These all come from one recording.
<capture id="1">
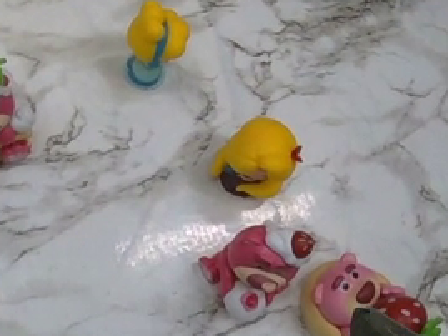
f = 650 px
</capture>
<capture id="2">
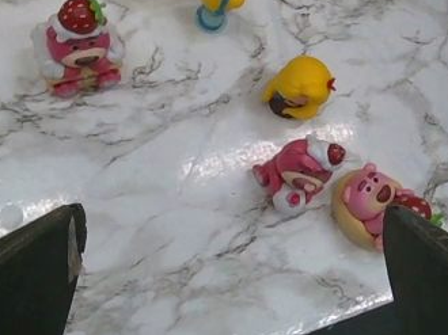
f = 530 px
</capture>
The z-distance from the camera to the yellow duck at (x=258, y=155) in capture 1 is 33.1 cm.
